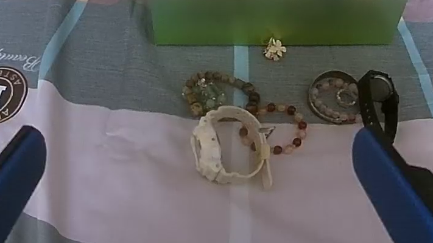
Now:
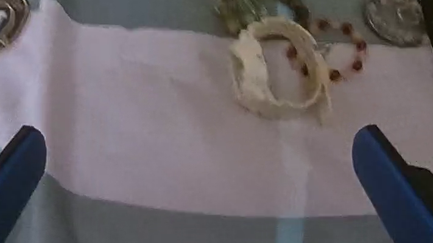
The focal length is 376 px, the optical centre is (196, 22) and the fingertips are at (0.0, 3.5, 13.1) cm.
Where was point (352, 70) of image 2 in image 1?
[293, 146]
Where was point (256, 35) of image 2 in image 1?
[213, 120]
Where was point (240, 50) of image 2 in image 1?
[199, 134]
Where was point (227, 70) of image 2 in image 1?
[190, 145]
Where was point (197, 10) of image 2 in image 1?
[167, 94]
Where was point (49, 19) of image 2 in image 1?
[44, 97]
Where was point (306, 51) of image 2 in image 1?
[253, 132]
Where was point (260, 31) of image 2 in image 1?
[217, 116]
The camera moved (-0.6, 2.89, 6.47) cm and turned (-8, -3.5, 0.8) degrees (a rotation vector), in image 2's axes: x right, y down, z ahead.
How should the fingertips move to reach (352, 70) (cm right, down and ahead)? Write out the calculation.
Match in image 1: (293, 146)
Lens distortion: too large to triangulate
Estimated depth ~ 24.6 cm
Right of the camera ~ 10.9 cm
Down from the camera ~ 3.4 cm
Offset = (right, down, depth) - fingertips = (10.9, 3.4, 24.6) - (0.0, 3.5, 13.1) = (10.9, -0.1, 11.5) cm
Between the fingers? no
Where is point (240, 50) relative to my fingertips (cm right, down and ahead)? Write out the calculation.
Match in image 1: (199, 134)
Lens distortion: too large to triangulate
Estimated depth ~ 22.6 cm
Right of the camera = (x - centre x) * depth / focal length = (240 - 196) * 22.6 / 376 = 2.6 cm
Down from the camera = (y - centre y) * depth / focal length = (50 - 22) * 22.6 / 376 = 1.7 cm
Offset = (right, down, depth) - fingertips = (2.6, 1.7, 22.6) - (0.0, 3.5, 13.1) = (2.6, -1.8, 9.5) cm
Between the fingers? no
